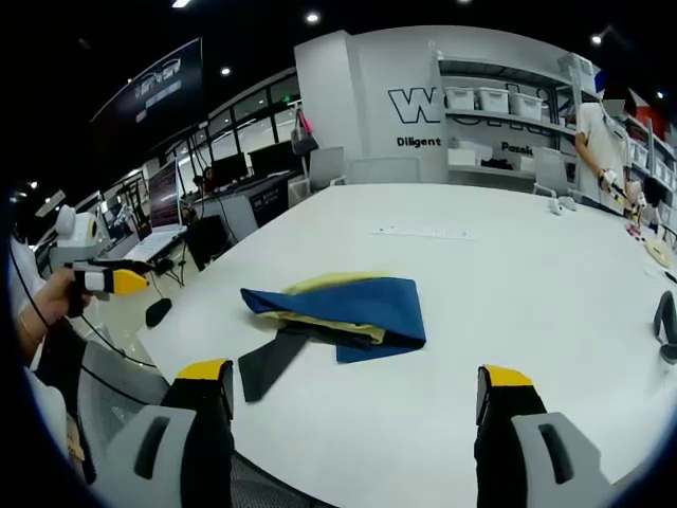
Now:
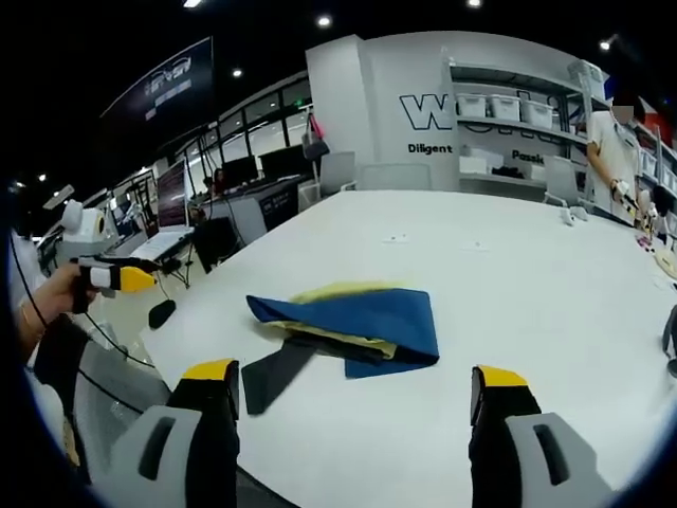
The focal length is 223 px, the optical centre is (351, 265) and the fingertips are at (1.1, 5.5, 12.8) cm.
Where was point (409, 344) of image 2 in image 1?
[397, 329]
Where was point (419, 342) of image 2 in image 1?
[406, 327]
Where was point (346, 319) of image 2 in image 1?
[336, 307]
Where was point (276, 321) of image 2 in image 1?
[270, 311]
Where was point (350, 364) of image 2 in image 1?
[341, 350]
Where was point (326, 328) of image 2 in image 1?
[317, 317]
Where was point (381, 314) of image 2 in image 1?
[369, 302]
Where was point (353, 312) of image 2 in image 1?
[343, 301]
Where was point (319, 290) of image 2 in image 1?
[311, 281]
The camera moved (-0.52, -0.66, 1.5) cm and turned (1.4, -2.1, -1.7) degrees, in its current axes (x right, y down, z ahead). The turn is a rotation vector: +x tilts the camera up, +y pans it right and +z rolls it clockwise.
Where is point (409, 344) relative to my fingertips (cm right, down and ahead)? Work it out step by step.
Same point in image 1: (397, 329)
Lens distortion: small
Without the rotation = (397, 329) rotated by (-1.4, 2.1, 1.7) degrees = (404, 337)
Parallax in y = 337 - 344 = -7 px, too small to triangulate
Depth by eye ≈ 26.8 cm
Right of the camera ≈ 7.6 cm
Down from the camera ≈ 10.2 cm
From the fingertips = (right, down, depth) - fingertips = (7.6, 10.2, 26.8) - (1.1, 5.5, 12.8) = (6.5, 4.7, 14.0) cm
Is that point where the fingertips would close? no
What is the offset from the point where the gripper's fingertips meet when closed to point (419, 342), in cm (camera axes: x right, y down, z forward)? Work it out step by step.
Same point in image 1: (406, 327)
Lens distortion: small
Without the rotation = (406, 327) rotated by (-1.4, 2.1, 1.7) degrees = (413, 335)
Parallax in y = 335 - 342 = -7 px, too small to triangulate
Depth by eye ≈ 27.0 cm
Right of the camera ≈ 8.9 cm
Down from the camera ≈ 10.1 cm
From the fingertips = (right, down, depth) - fingertips = (8.9, 10.1, 27.0) - (1.1, 5.5, 12.8) = (7.8, 4.6, 14.2) cm
Is that point where the fingertips would close? no
